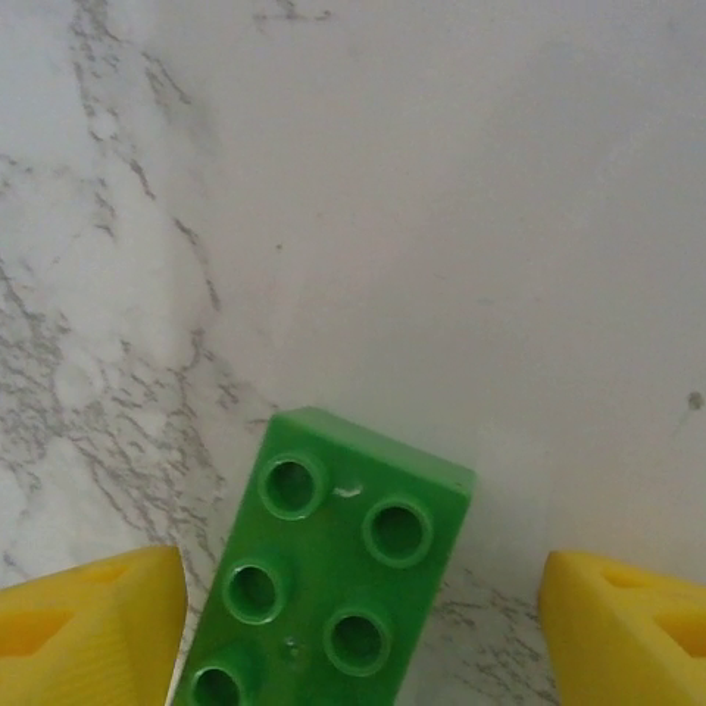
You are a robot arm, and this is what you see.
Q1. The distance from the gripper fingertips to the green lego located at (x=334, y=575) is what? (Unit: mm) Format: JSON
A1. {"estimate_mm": 11}

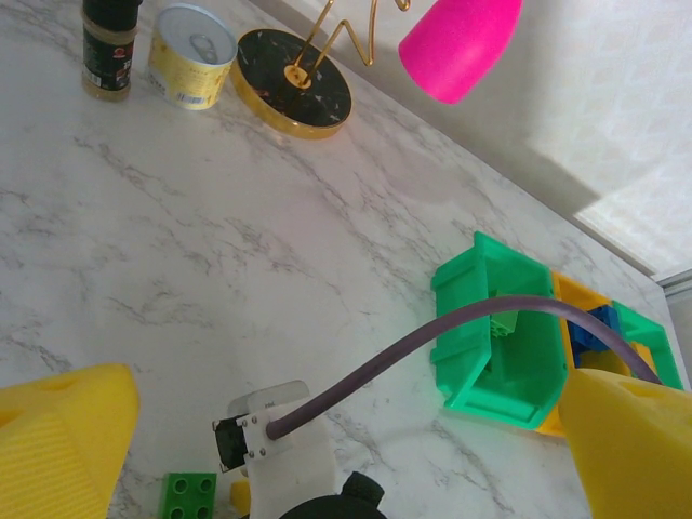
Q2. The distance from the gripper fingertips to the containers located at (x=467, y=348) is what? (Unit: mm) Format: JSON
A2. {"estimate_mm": 334}

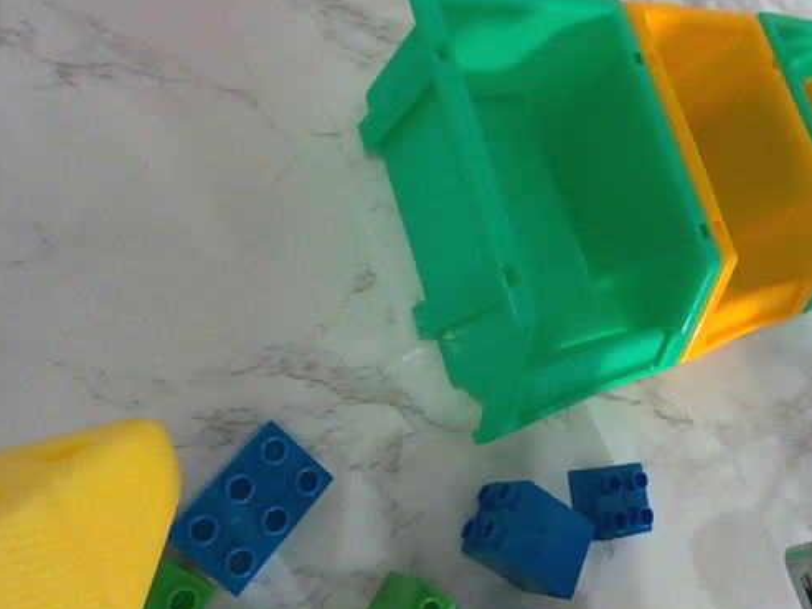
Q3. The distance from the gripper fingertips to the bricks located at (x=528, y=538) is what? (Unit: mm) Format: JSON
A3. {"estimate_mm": 178}

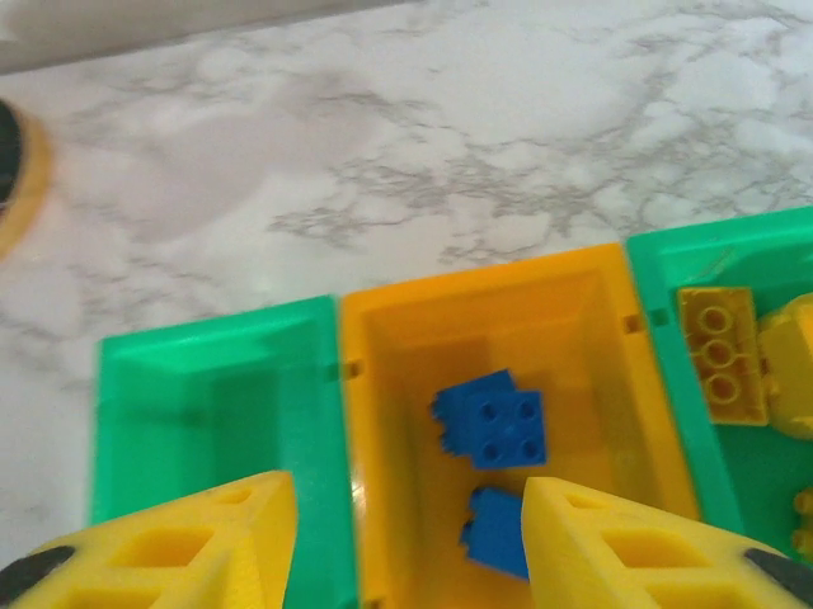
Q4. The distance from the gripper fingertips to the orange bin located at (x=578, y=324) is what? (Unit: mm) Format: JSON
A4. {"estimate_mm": 193}

